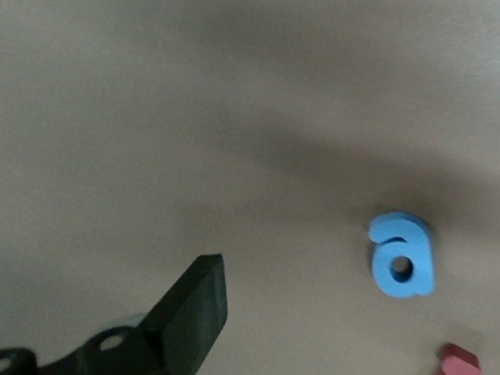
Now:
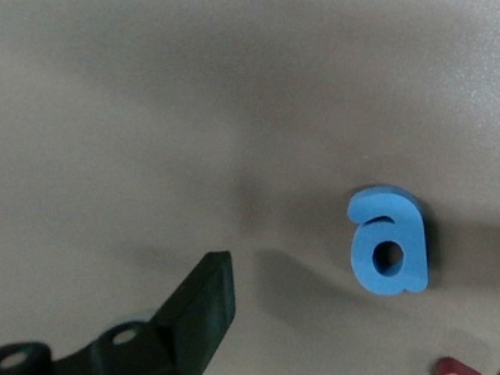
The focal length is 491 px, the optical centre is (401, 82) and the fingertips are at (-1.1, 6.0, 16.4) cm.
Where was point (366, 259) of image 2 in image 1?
[384, 270]
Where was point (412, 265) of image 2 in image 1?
[420, 274]
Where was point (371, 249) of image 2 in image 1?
[388, 263]
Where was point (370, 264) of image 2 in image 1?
[387, 274]
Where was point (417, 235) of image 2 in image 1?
[424, 251]
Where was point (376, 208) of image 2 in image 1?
[391, 231]
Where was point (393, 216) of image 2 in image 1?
[405, 237]
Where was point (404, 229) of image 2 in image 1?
[414, 246]
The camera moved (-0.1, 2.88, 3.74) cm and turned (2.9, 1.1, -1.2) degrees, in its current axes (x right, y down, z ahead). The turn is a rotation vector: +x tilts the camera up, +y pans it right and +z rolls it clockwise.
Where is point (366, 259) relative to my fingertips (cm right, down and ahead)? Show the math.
In image 1: (384, 270)
Lens distortion: small
Corrected for the turn = (384, 270) rotated by (-2.9, -1.1, 1.2) degrees = (370, 299)
Parallax in y = 299 − 259 = 40 px
Pixels from centre = 299 − 82 = 217 px
Depth = (focal length × move down − pixels from centre × move ahead) / parallax = (491 × 2.88 − 217 × 3.74) / 40 = (1414.08 − 811.58) / 40 = 602.5 / 40 = 15.1 cm
Right of the camera = (x − centre x) × depth / focal length = (366 − 401) × 15.1 / 491 = -1.1 cm
Down from the camera = (y − centre y) × depth / focal length = (259 − 82) × 15.1 / 491 = 5.4 cm
From the fingertips = (right, down, depth) − fingertips = (-1.1, 5.4, 15.1) − (-1.1, 6.0, 16.4) = (0.0, -0.6, -1.3) cm
Is that point where the fingertips would close? yes
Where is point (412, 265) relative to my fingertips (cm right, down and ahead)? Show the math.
In image 1: (420, 274)
Lens distortion: small
Corrected for the turn = (420, 274) rotated by (-2.9, -1.1, 1.2) degrees = (406, 303)
Parallax in y = 303 − 265 = 38 px
Pixels from centre = 303 − 82 = 221 px
Depth = (focal length × move down − pixels from centre × move ahead) / parallax = (491 × 2.88 − 221 × 3.74) / 38 = (1414.08 − 826.54) / 38 = 587.54 / 38 = 15.5 cm
Right of the camera = (x − centre x) × depth / focal length = (412 − 401) × 15.5 / 491 = 0.3 cm
Down from the camera = (y − centre y) × depth / focal length = (265 − 82) × 15.5 / 491 = 5.8 cm
From the fingertips = (right, down, depth) − fingertips = (0.3, 5.8, 15.5) − (-1.1, 6.0, 16.4) = (1.4, -0.2, -0.9) cm
Is that point where the fingertips would close? yes
